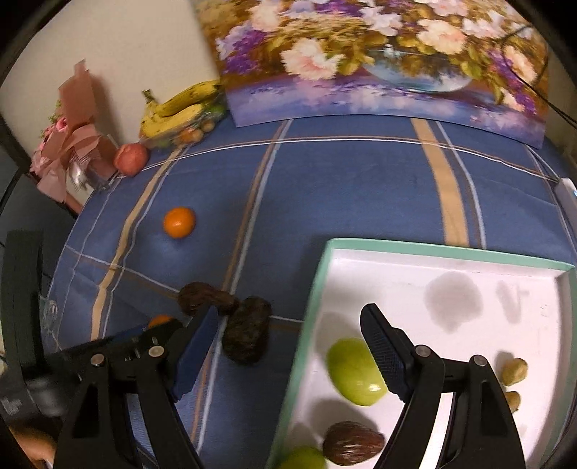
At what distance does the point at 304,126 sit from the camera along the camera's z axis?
0.952ft

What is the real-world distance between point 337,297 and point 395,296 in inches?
1.86

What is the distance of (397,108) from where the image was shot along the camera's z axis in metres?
0.248

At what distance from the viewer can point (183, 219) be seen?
0.232 metres

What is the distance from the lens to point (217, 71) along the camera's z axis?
0.861 feet

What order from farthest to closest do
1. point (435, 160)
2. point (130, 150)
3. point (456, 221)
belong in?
point (130, 150), point (435, 160), point (456, 221)

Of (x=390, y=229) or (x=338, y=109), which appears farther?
(x=338, y=109)

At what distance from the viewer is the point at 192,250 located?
233mm

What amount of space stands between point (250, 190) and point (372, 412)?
24.9 centimetres

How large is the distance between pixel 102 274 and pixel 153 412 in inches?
13.70

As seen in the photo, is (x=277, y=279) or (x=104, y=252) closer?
(x=277, y=279)

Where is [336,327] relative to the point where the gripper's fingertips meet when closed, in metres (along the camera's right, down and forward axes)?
(0.036, 0.024, 0.028)

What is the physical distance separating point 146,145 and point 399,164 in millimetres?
473

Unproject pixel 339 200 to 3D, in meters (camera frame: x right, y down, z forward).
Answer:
(0.051, -0.046, 0.209)

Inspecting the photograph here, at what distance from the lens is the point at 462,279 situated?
0.143 metres

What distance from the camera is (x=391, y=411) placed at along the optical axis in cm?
11.4

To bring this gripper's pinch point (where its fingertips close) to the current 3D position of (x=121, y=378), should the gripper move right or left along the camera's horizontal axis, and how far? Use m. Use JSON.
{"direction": "left", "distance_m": 0.062}

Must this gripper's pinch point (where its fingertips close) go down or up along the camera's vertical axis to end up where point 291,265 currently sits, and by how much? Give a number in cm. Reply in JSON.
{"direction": "up", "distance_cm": 2.1}

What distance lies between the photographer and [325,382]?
139mm

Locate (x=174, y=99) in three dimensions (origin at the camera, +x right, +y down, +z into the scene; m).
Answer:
(-0.220, -0.288, 0.317)

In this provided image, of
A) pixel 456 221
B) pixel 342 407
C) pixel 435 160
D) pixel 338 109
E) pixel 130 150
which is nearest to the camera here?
pixel 342 407

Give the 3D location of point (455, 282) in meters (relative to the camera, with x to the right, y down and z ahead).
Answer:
(0.139, 0.029, 0.144)

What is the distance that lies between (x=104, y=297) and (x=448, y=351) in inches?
16.44

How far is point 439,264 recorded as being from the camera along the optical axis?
14.9 cm

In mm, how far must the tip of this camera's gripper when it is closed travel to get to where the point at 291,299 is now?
51

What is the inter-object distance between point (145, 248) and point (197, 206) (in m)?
0.096
